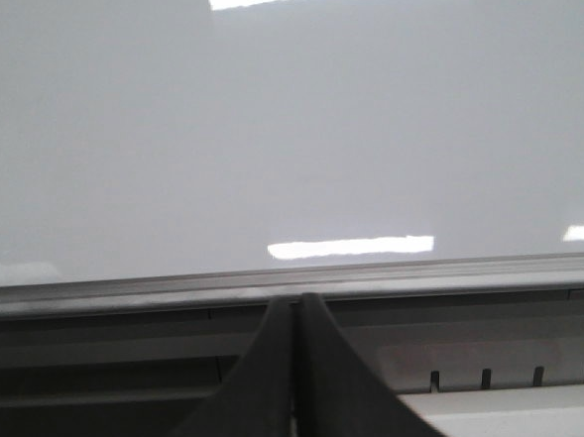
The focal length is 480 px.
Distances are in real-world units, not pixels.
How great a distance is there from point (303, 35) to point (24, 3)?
7.92 inches

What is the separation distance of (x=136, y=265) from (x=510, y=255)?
23.7cm

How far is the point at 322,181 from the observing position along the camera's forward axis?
31.4cm

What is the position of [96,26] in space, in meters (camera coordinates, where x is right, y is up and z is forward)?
(-0.136, 0.134, 0.337)

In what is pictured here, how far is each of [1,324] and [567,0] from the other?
1.374 ft

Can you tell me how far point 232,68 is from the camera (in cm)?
32.4

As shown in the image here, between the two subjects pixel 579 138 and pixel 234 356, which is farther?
pixel 234 356

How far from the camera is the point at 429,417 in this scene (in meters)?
0.38

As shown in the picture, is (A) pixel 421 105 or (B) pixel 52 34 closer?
(A) pixel 421 105

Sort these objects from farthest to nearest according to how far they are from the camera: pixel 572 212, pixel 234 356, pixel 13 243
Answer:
pixel 234 356 → pixel 13 243 → pixel 572 212

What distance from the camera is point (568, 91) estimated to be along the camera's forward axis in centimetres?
30.2

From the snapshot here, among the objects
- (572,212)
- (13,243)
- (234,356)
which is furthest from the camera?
(234,356)

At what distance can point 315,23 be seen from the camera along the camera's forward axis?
32.0 centimetres

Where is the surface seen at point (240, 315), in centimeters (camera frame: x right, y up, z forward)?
(-3.3, -6.3, 31.9)

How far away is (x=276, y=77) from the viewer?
0.32 metres

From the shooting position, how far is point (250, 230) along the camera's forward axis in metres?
0.32

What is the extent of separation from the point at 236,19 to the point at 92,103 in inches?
4.48

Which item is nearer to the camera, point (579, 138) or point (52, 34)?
point (579, 138)

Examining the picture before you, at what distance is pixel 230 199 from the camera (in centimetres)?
31.9

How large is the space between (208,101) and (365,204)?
12.5 cm

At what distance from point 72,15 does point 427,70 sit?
247mm

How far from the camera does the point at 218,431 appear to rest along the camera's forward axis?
2.58 inches

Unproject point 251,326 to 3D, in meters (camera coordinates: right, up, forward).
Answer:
(-0.027, -0.072, 0.328)
